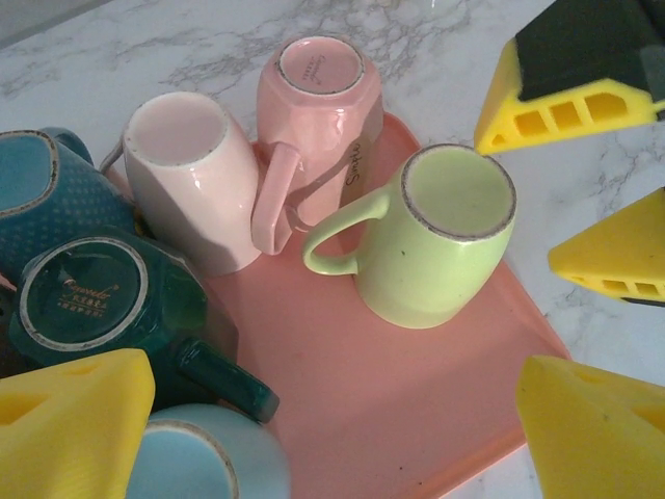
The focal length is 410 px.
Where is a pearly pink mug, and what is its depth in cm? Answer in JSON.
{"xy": [319, 103], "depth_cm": 20.7}
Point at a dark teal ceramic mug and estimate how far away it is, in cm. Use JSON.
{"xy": [54, 194], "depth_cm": 18.5}
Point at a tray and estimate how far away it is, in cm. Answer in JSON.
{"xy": [391, 411], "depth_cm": 24.6}
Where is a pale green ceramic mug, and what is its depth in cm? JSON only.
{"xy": [432, 244], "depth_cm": 19.6}
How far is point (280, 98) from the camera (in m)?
0.211
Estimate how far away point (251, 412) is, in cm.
19.4
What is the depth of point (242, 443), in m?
0.159
